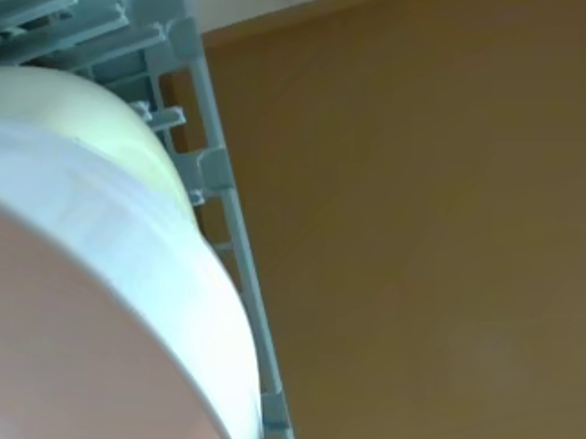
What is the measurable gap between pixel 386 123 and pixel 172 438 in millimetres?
535

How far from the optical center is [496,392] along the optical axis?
634 mm

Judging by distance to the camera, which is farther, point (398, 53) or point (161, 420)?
point (398, 53)

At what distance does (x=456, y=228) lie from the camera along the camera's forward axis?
0.63 metres

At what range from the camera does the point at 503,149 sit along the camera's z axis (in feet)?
2.03

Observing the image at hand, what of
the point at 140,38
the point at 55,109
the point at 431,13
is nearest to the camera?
the point at 55,109

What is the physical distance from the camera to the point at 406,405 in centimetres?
64.8

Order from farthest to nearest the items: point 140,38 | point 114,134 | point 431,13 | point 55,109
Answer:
point 431,13 > point 140,38 > point 114,134 > point 55,109

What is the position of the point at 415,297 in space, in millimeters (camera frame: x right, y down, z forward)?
(131, 85, 639)

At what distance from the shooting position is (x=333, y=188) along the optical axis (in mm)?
644

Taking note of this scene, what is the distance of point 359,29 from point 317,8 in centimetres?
4.9

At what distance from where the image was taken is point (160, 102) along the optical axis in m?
0.43

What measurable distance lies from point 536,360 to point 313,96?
36.6cm

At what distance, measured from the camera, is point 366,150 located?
63.7 centimetres

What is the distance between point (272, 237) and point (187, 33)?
0.930 feet

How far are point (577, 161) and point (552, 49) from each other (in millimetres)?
114

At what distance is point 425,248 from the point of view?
63.4 cm

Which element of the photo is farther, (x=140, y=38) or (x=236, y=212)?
(x=236, y=212)

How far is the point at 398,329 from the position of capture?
25.35 inches

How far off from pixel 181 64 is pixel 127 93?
0.156 ft

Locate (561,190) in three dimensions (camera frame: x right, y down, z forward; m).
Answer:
(0.271, -0.028, 0.613)

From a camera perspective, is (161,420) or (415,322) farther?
(415,322)

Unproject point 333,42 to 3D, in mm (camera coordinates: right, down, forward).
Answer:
(42, -186, 635)
